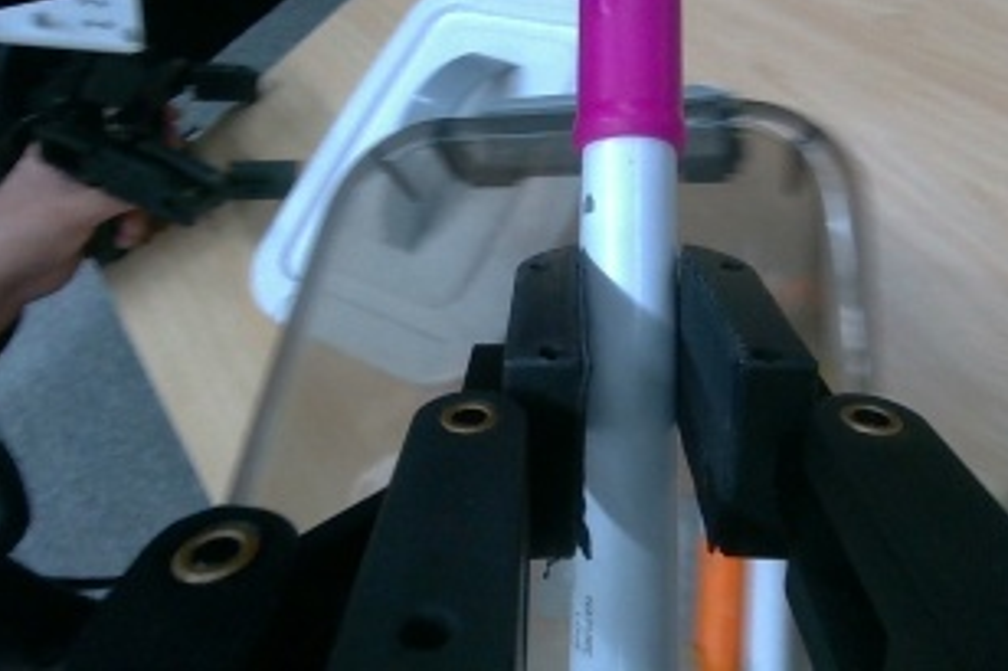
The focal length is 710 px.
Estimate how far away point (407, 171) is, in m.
0.239
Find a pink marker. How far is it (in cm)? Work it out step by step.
Pixel: (626, 132)
Edges: (588, 277), (673, 278)
Size in pixels = sqrt((673 - 588)**2 + (278 - 277)**2) = 85 px
Actual size ~ 1.2 cm
Depth = focal length * actual size / size in pixels = 710 * 1.2 / 85 = 10.0 cm
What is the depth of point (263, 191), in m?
0.407
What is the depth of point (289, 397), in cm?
21.4
